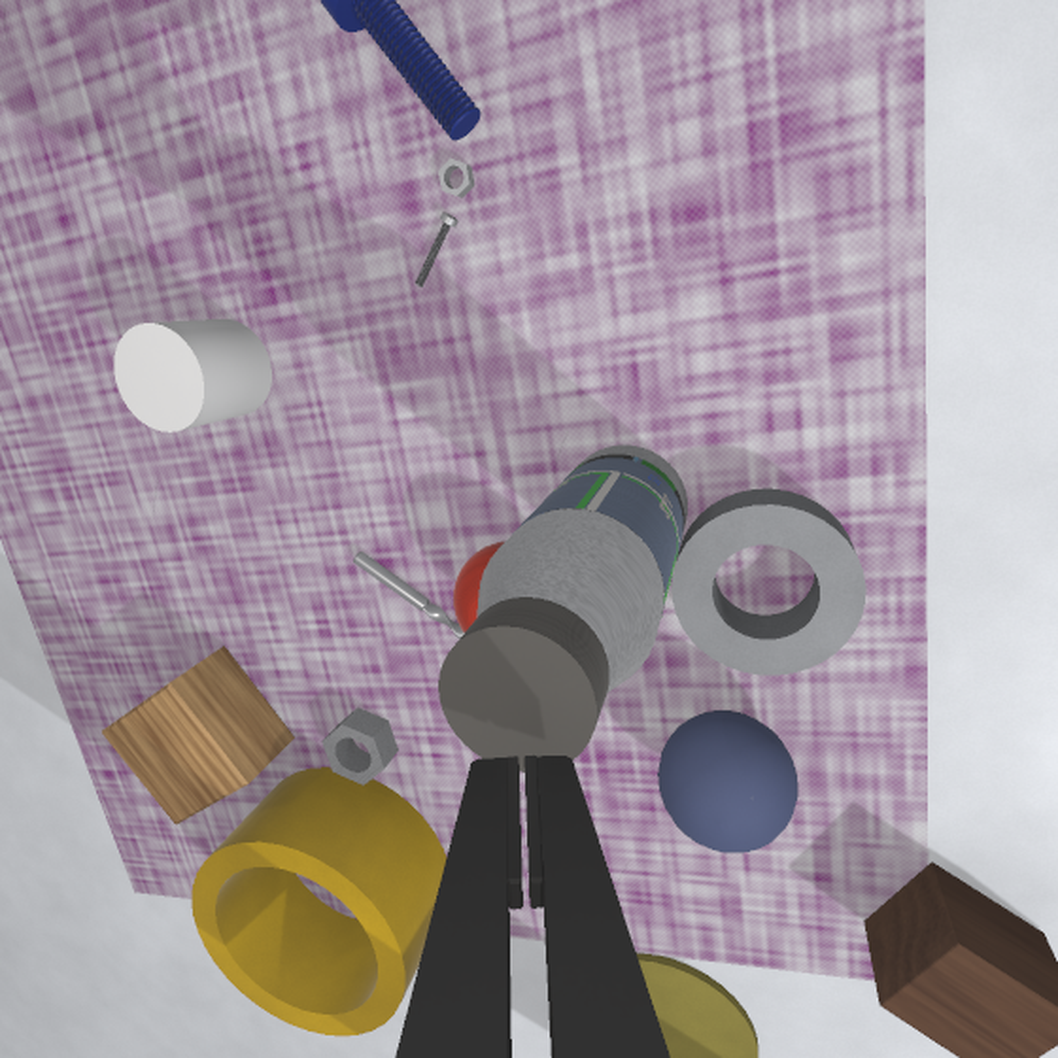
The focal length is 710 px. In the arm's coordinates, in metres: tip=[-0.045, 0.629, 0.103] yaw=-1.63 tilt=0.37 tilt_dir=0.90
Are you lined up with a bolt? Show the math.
Bolt: at (437, 246)
Spot straight below the gripper: (534, 742)
Offset right in the image ≈ -0.066 m
Offset up in the image ≈ 0.094 m
Image right, in the arm's axes = (cos(yaw), sin(yaw)) = (cos(-1.63), sin(-1.63)) = (-0.059, -0.998)
Image up, in the arm's axes = (-sin(yaw), cos(yaw)) = (0.998, -0.059)
Move = offset right × image right + offset up × image up = -0.066 × (-0.059, -0.998) + 0.094 × (0.998, -0.059) = (0.098, 0.060) m
Goal = tip + move = (-0.045, 0.629) + (0.098, 0.060) = (0.053, 0.689) m
Length of the move = √(0.098² + 0.060²) = 0.115 m
Lined up (within 0.02 m)? 0.115 ≥ 0.02, so no
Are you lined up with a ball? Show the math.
Ball: at (728, 781)
Spot straight below the gripper: (534, 742)
Offset right in the image ≈ 0.036 m
Offset up in the image ≈ -0.067 m
Image right, in the arm's axes = (cos(yaw), sin(yaw)) = (cos(-1.63), sin(-1.63)) = (-0.059, -0.998)
Image up, in the arm's axes = (-sin(yaw), cos(yaw)) = (0.998, -0.059)
Move = offset right × image right + offset up × image up = 0.036 × (-0.059, -0.998) + (-0.067) × (0.998, -0.059) = (-0.069, -0.032) m
Goal = tip + move = (-0.045, 0.629) + (-0.069, -0.032) = (-0.114, 0.597) m
Length of the move = √((-0.069)² + (-0.032)²) = 0.076 m
Lined up (within 0.02 m)? 0.076 ≥ 0.02, so no
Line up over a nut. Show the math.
Nut: at (446, 174)
Spot straight below the gripper: (534, 742)
Offset right in the image ≈ -0.061 m
Offset up in the image ≈ 0.115 m
Image right, in the arm's axes = (cos(yaw), sin(yaw)) = (cos(-1.63), sin(-1.63)) = (-0.059, -0.998)
Image up, in the arm's axes = (-sin(yaw), cos(yaw)) = (0.998, -0.059)
Move = offset right × image right + offset up × image up = -0.061 × (-0.059, -0.998) + 0.115 × (0.998, -0.059) = (0.118, 0.054) m
Goal = tip + move = (-0.045, 0.629) + (0.118, 0.054) = (0.073, 0.683) m
Length of the move = √(0.118² + 0.054²) = 0.130 m
Lined up to begin with (within 0.02 m)? 0.130 ≥ 0.02, so no
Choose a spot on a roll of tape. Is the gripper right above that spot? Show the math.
Roll of tape: at (790, 628)
Spot straight below the gripper: (534, 742)
Offset right in the image ≈ 0.053 m
Offset up in the image ≈ -0.025 m (as if seen from straight overhead; perspective puts the point's pixel above the landing spot)
Image right, in the arm's axes = (cos(yaw), sin(yaw)) = (cos(-1.63), sin(-1.63)) = (-0.059, -0.998)
Image up, in the arm's axes = (-sin(yaw), cos(yaw)) = (0.998, -0.059)
Move = offset right × image right + offset up × image up = 0.053 × (-0.059, -0.998) + (-0.025) × (0.998, -0.059) = (-0.028, -0.051) m
Goal = tip + move = (-0.045, 0.629) + (-0.028, -0.051) = (-0.073, 0.578) m
Length of the move = √((-0.028)² + (-0.051)²) = 0.058 m
Lined up (within 0.02 m)? 0.058 ≥ 0.02, so no
